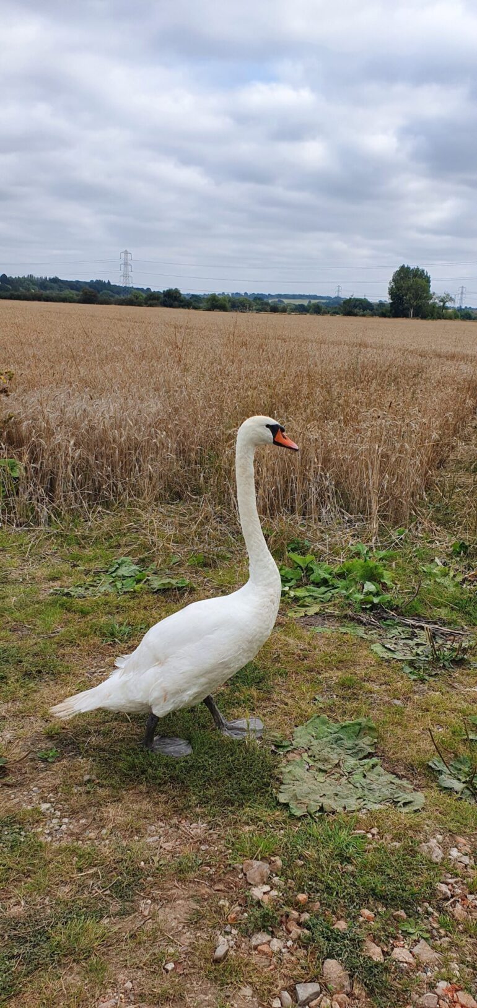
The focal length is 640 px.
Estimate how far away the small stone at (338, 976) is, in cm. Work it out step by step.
Opposite edges: (328, 958), (346, 994)
Real size ≈ 14.2 cm
Size in pixels = √((346 − 328)² + (994 − 958)²) = 40 px
Depth = focal length × real size / size in pixels = 640 × 14.2 / 40 = 227.2 cm
